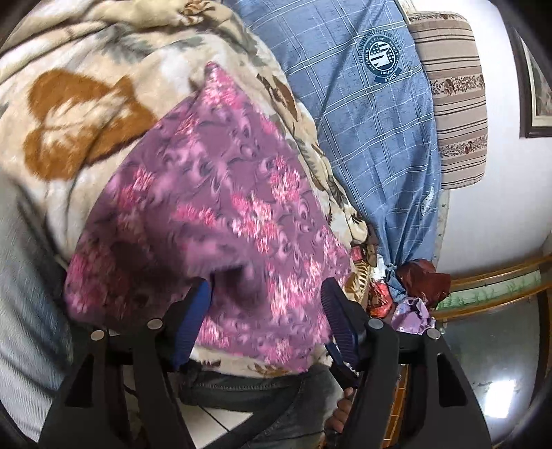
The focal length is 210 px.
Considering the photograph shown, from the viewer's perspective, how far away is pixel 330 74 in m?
0.417

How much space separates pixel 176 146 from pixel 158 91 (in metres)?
0.078

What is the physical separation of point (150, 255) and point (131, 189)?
56 mm

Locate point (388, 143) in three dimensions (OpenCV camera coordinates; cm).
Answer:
(37.0, -25.6, 53.7)

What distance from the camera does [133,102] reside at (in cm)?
14.3

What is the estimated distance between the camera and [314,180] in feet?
1.734

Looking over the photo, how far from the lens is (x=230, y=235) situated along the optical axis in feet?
0.688

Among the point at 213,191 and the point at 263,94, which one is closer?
the point at 213,191

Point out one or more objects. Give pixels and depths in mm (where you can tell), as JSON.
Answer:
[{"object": "cream leaf-patterned blanket", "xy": [86, 114]}, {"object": "blue checked pillow", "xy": [373, 114], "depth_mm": 483}, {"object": "striped cushion", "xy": [455, 104]}]

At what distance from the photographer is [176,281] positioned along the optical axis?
16.9 cm

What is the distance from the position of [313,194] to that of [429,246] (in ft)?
3.107

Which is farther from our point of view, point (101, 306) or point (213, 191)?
point (213, 191)

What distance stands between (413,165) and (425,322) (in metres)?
0.728

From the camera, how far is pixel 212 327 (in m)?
0.223

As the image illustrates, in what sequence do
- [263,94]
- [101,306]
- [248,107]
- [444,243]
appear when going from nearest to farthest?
[101,306], [248,107], [263,94], [444,243]

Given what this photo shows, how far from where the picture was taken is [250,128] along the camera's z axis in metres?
0.222

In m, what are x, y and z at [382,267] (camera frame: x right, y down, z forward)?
(0.501, 0.177, 0.822)

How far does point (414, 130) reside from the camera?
1.620 ft
